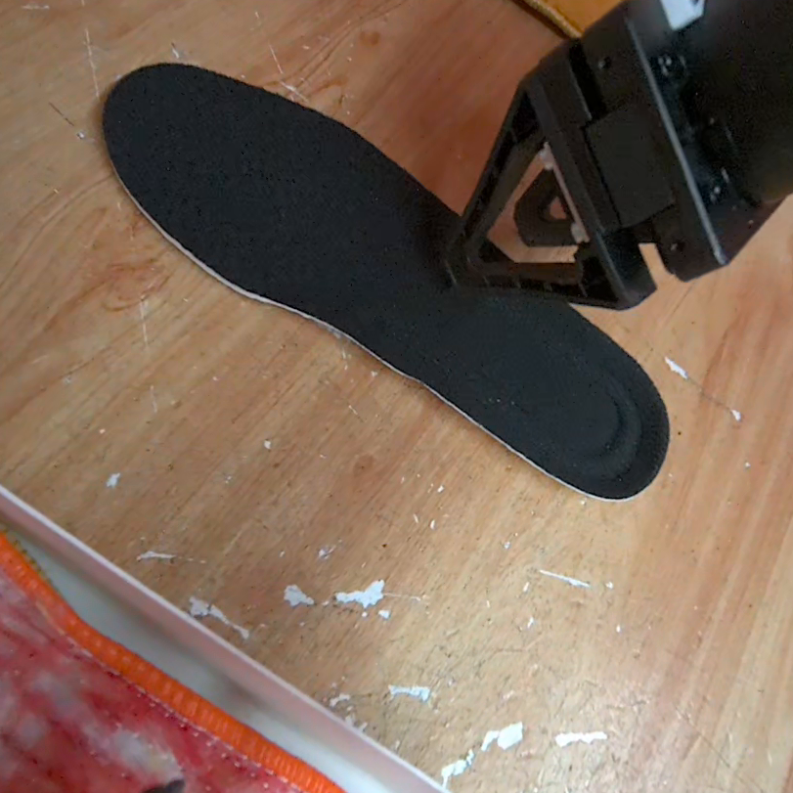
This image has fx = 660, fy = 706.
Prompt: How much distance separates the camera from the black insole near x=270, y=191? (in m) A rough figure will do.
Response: 0.24 m.

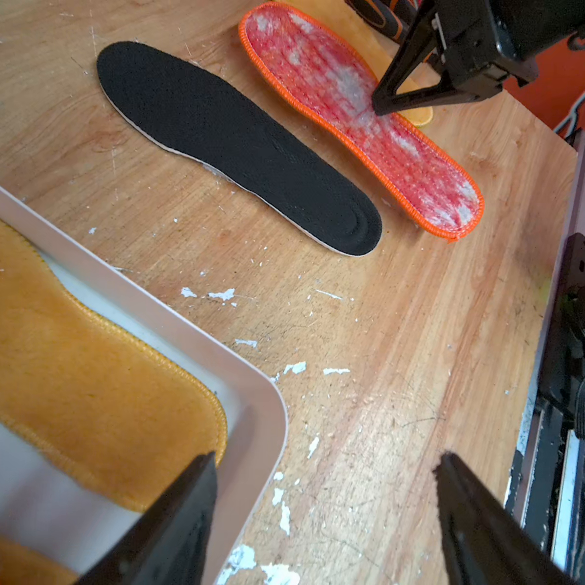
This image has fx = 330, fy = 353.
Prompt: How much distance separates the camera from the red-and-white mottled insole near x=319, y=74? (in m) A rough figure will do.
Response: 0.29 m.

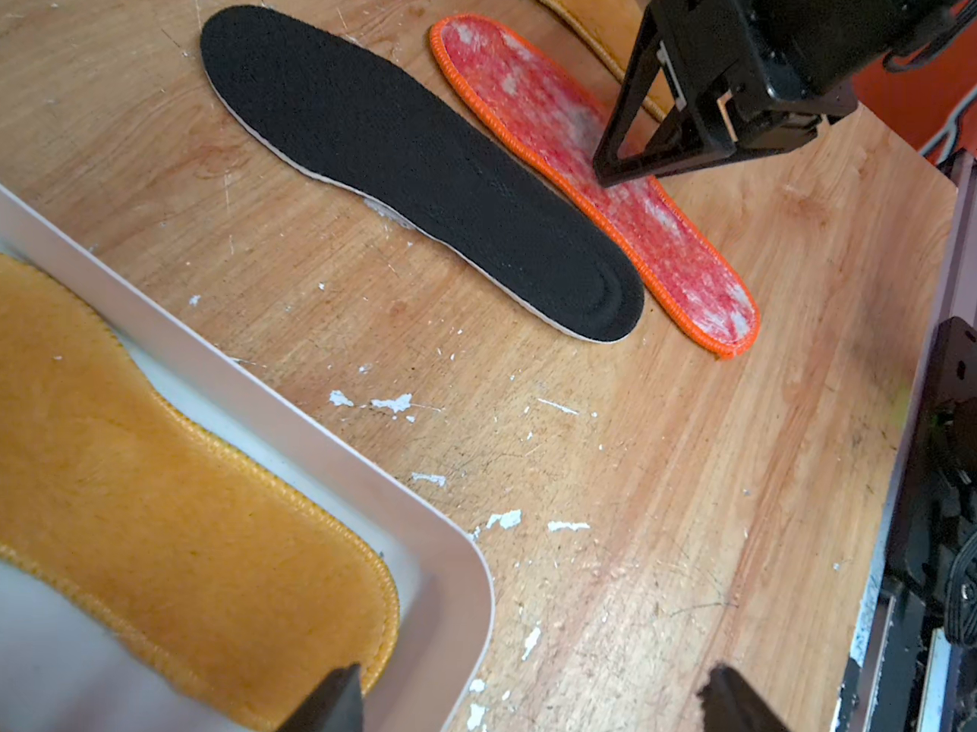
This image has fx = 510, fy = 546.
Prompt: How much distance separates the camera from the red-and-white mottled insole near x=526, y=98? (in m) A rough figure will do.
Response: 0.28 m.

